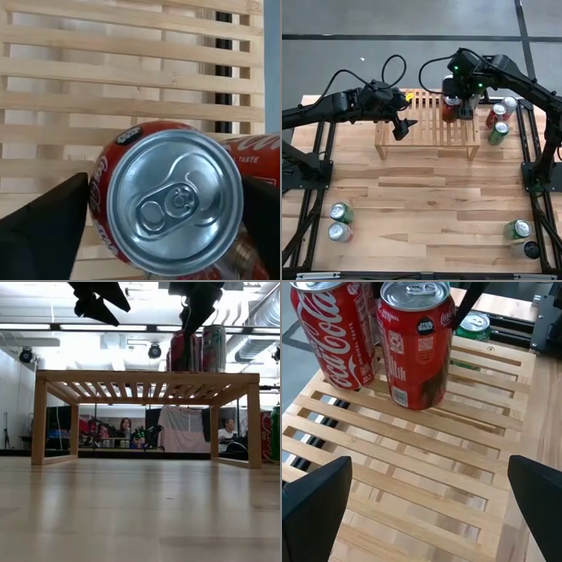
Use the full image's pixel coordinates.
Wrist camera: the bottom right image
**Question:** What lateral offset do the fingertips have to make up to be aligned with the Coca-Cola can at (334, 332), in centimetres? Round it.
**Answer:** Left: 8 centimeters

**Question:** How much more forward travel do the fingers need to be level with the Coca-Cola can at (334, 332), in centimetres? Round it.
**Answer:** Approx. 16 centimeters

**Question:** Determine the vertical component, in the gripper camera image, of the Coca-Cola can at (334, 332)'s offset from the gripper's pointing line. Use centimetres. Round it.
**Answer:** Up: 6 centimeters

